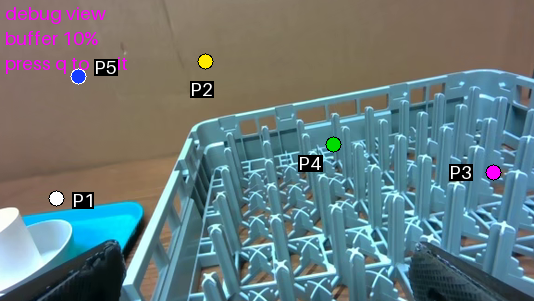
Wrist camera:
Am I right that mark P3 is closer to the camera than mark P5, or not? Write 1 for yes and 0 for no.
1
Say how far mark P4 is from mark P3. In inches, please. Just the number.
8.5
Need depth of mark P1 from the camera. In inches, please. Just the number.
22.6
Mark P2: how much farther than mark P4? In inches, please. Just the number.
3.2
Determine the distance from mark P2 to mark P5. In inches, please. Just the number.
10.1
